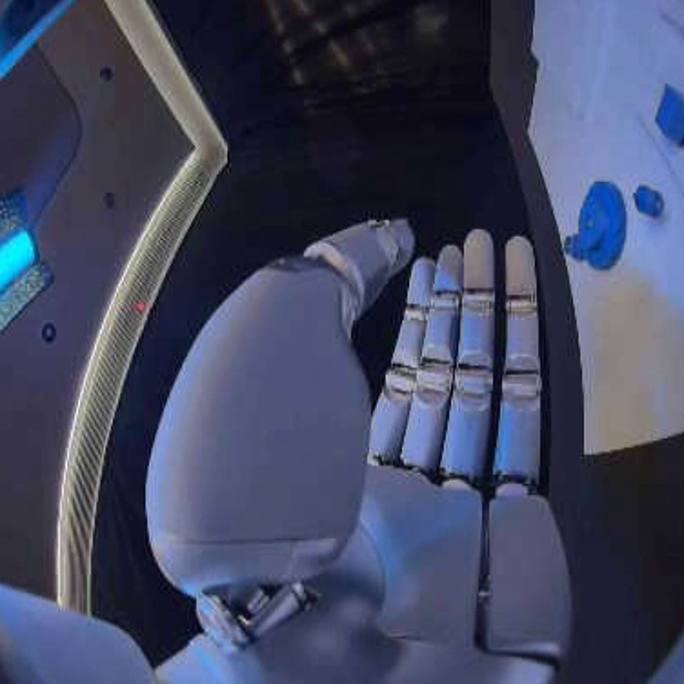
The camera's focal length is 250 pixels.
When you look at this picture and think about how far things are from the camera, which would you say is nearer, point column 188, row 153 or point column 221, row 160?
Point column 188, row 153.
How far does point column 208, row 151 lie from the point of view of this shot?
Approximately 1.37 m.
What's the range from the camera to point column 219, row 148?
Approximately 1.42 m.
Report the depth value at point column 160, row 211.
Approximately 1.24 m.
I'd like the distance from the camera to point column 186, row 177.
Approximately 1.31 m.
